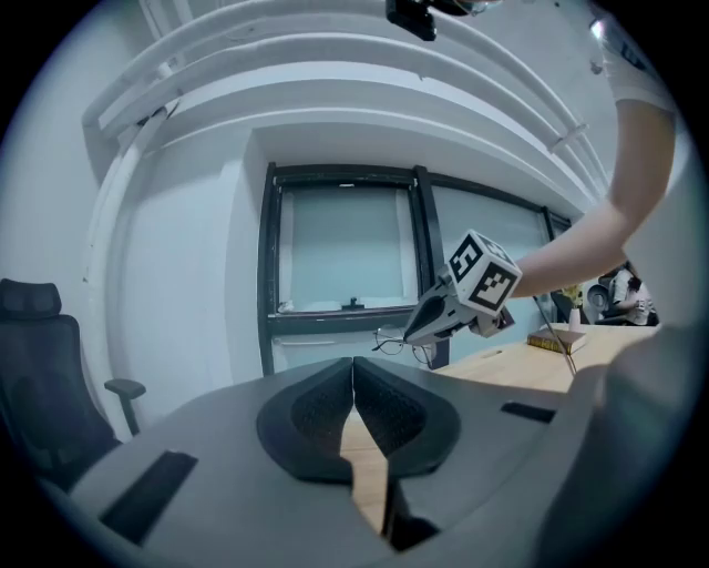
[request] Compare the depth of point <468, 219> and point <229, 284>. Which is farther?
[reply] Point <468, 219>
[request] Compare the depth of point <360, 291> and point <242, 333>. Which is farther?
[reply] Point <360, 291>
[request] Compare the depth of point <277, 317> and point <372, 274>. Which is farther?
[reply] Point <372, 274>
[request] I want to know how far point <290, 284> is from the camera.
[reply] 841 millimetres
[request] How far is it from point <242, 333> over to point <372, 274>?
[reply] 675 millimetres
